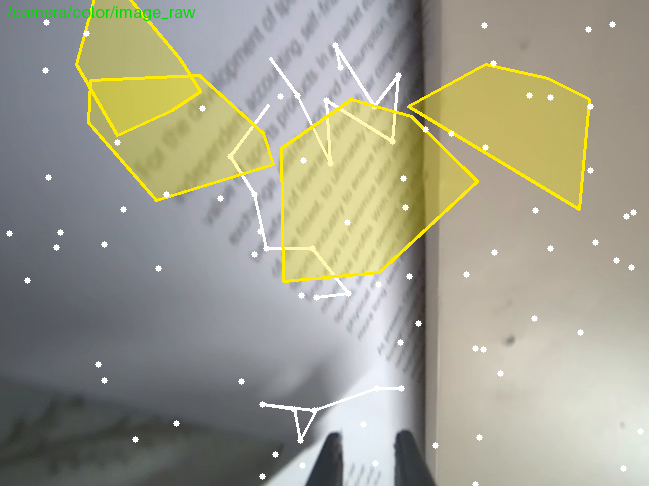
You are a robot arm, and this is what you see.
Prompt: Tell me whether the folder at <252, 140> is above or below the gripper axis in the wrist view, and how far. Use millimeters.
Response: In the gripper's own frame, the folder at <252, 140>'s up/down displacement from the approach line is 77 mm up.

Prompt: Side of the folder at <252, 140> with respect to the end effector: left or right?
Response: The folder at <252, 140> lies to the gripper's left.

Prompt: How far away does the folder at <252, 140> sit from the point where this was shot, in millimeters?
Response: The distance from the camera to the folder at <252, 140> is 68 mm.

